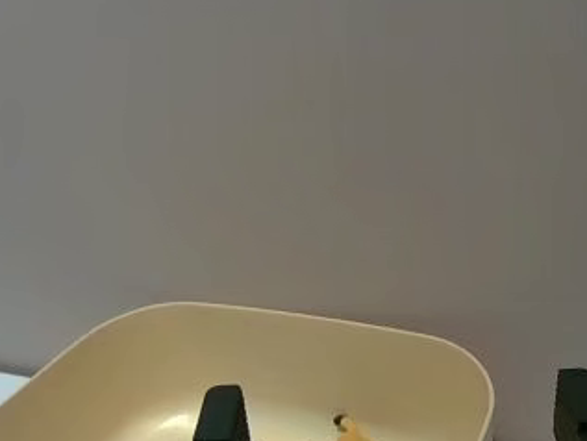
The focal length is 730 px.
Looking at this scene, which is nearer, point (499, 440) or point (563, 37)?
point (563, 37)

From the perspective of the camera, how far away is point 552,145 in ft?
0.99

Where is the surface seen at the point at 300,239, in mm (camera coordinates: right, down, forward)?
(5, 11, 388)

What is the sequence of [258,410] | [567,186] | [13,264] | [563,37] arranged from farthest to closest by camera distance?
[13,264] > [258,410] > [567,186] > [563,37]

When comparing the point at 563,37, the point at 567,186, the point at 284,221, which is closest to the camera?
the point at 563,37

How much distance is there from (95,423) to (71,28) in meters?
0.22

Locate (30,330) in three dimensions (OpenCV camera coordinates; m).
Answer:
(-0.181, 0.078, 0.532)

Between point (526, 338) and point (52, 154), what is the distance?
28.2cm

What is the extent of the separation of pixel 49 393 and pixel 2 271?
0.13 meters

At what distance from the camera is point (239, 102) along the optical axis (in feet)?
1.19

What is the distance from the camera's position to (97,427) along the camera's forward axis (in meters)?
0.44

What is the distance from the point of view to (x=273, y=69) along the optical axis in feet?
1.13

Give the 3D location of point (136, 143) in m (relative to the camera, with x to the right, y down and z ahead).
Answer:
(-0.082, -0.041, 0.403)

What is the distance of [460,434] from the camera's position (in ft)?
1.22

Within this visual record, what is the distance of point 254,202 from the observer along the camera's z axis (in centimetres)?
38.9

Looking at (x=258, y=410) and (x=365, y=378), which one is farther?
(x=258, y=410)

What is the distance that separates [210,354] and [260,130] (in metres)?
0.15

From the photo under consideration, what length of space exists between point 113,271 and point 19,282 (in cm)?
8.5

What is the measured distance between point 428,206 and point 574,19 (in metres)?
0.11

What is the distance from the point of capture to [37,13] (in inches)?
15.27

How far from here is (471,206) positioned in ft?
1.09

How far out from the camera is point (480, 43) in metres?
0.29

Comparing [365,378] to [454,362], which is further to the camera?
[365,378]
